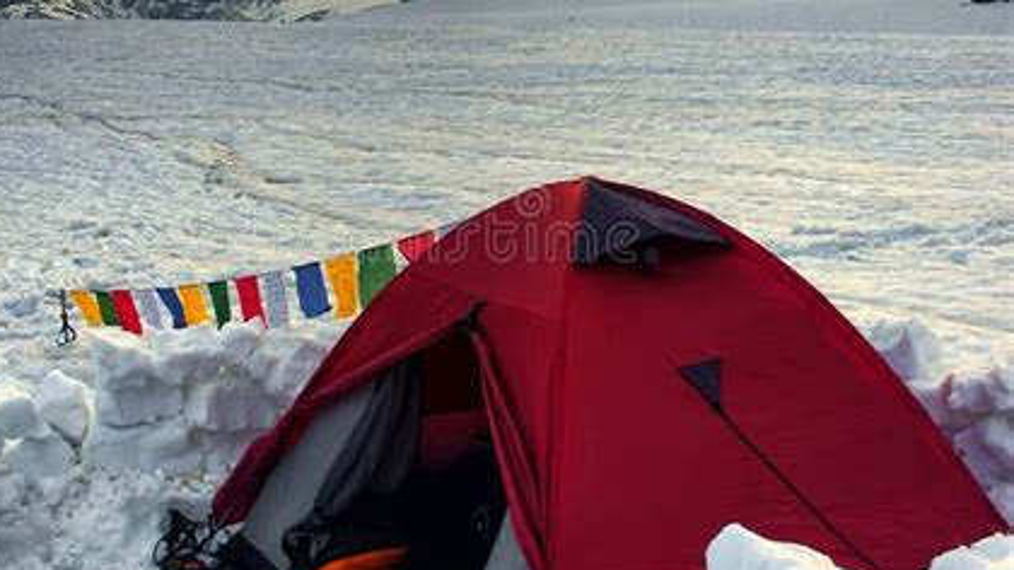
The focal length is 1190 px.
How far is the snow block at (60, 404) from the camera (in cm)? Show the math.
Endpoints: (36, 385), (91, 428)
Physical size ≈ 31.7 cm
Size in the image = √((91 − 36)² + (428 − 385)²) = 70 px
Depth = focal length × physical size ÷ size in the image = 1190 × 31.7 ÷ 70 = 538.9 cm
